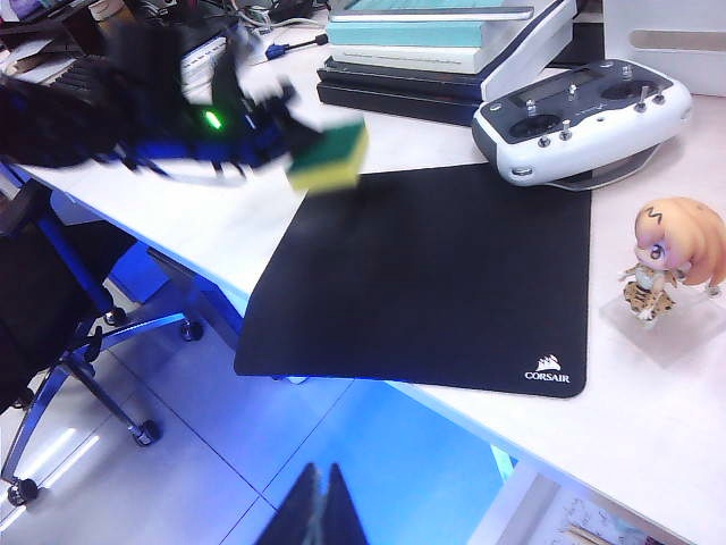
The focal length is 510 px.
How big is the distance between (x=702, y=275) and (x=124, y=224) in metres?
0.686

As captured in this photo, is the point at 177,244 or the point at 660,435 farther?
the point at 177,244

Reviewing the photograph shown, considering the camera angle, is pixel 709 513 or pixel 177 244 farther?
pixel 177 244

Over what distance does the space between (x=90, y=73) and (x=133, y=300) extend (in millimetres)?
1646

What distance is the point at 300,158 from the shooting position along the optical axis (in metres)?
0.551

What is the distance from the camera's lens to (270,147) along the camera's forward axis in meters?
0.513

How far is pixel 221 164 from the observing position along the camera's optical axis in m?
0.498

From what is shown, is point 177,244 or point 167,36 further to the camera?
point 177,244

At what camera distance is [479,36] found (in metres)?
0.579

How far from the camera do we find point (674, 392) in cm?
33.2

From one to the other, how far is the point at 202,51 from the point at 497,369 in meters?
0.980

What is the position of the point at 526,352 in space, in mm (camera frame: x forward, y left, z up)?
(381, -116, -60)

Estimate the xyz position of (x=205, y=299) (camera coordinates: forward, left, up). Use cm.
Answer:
(140.6, 44.6, -7.7)

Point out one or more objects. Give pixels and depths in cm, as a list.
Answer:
- sponge (330,154): 54.1 cm

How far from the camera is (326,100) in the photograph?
2.537ft

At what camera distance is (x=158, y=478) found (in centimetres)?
133.7

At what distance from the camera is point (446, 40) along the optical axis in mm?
610

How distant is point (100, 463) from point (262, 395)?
490 mm
